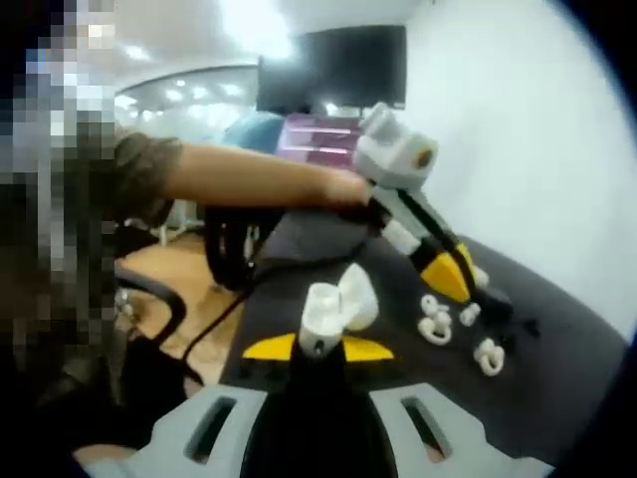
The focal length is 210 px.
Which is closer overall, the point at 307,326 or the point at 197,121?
the point at 307,326

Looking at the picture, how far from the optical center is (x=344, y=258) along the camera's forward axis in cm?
27.9

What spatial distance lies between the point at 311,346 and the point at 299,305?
6.8 centimetres

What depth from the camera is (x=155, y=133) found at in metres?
1.993

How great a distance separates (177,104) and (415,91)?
2851 millimetres

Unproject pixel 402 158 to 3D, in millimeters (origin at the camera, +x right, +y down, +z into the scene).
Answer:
(72, -70, 164)

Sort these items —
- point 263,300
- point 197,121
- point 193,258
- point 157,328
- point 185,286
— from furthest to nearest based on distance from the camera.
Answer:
point 197,121, point 193,258, point 185,286, point 157,328, point 263,300

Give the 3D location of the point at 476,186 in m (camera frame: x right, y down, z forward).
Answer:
(0.605, -0.204, 0.630)

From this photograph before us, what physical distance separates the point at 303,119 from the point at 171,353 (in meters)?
1.224

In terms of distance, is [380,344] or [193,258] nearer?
[380,344]

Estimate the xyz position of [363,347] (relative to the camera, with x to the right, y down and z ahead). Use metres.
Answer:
(0.021, 0.052, 0.091)

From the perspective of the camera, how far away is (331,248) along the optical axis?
31.1 centimetres

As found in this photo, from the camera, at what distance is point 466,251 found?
0.177m

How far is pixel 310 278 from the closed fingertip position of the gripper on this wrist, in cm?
8.7

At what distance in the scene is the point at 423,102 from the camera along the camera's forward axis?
3.031 feet

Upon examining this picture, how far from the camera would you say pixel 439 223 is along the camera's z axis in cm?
19.1

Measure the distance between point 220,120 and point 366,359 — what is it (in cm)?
283.2

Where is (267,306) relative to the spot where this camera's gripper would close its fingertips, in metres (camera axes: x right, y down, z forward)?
(-0.052, -0.004, 0.027)

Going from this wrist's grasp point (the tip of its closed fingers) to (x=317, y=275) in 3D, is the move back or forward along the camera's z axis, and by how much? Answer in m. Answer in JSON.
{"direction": "forward", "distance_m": 0.091}

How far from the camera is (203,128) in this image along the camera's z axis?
210.2cm

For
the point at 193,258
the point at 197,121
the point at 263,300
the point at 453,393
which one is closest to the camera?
the point at 453,393

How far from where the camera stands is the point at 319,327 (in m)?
0.094

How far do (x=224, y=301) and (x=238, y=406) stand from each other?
142.1 cm

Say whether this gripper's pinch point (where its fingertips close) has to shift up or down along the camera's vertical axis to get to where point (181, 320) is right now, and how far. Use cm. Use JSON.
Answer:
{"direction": "down", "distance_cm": 11.4}

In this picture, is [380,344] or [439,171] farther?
[439,171]

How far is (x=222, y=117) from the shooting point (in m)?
2.094

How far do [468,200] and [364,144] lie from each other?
2.433ft
